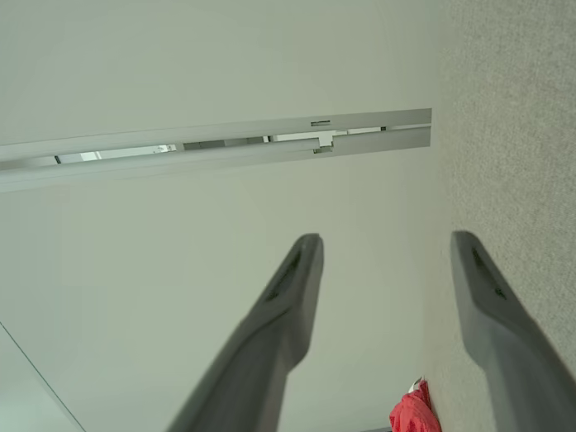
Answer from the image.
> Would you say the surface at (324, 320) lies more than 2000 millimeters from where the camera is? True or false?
False
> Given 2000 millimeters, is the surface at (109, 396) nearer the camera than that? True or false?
True
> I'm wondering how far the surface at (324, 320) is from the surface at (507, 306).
Approximately 979 millimeters.
